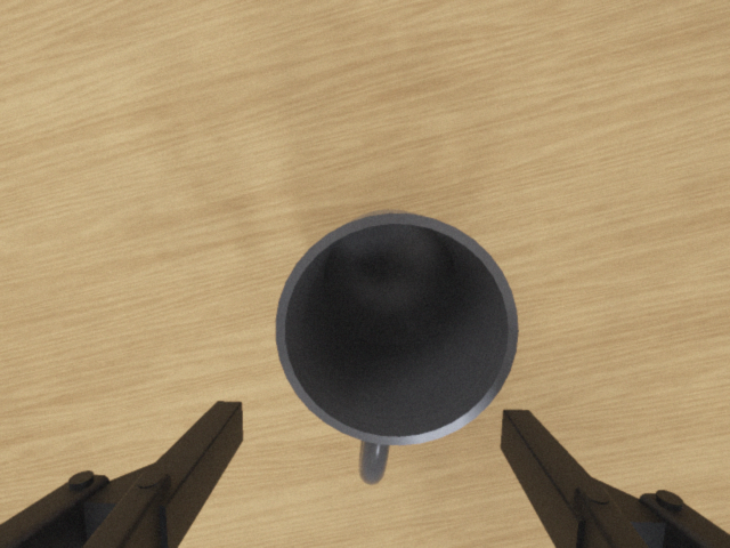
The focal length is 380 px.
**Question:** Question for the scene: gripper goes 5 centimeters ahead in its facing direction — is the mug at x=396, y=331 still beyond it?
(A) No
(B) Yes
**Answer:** B

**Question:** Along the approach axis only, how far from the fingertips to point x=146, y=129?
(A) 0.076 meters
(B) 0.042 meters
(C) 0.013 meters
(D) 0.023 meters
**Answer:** A

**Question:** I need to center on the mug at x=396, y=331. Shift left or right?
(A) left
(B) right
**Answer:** B

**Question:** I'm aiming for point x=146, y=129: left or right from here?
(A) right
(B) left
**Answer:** B

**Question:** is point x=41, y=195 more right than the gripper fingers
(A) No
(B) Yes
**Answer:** A

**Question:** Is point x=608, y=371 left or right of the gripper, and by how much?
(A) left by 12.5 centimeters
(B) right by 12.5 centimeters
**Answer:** B

